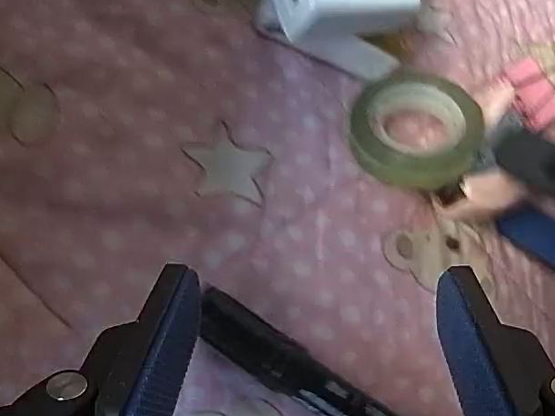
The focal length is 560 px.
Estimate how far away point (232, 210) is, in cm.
16.8
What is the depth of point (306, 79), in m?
0.203
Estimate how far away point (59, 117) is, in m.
0.153
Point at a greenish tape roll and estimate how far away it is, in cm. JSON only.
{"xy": [389, 159], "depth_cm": 19.1}
